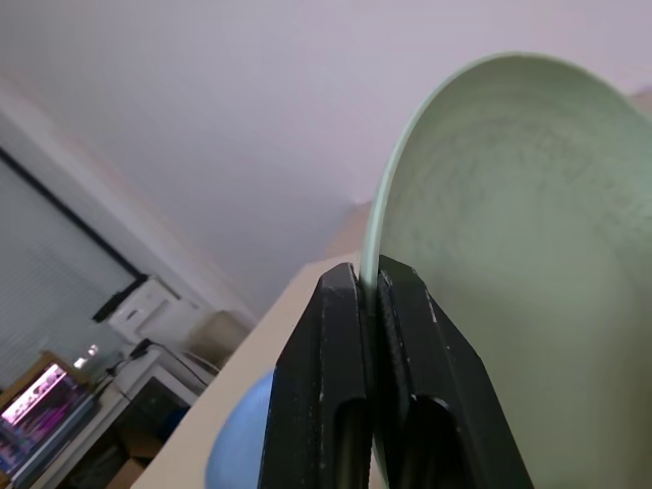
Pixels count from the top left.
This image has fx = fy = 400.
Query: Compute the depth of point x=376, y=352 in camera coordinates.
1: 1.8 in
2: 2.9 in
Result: 2
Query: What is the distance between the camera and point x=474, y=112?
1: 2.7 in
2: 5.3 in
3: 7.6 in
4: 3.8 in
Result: 2
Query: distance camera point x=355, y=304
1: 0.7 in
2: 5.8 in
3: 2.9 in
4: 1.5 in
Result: 3
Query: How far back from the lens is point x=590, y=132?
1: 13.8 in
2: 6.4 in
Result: 2
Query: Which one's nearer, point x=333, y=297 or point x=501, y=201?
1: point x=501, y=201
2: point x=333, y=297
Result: 2
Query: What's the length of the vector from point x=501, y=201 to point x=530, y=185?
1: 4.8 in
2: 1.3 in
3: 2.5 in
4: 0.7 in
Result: 4
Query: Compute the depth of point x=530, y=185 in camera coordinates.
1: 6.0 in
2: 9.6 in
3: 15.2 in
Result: 1
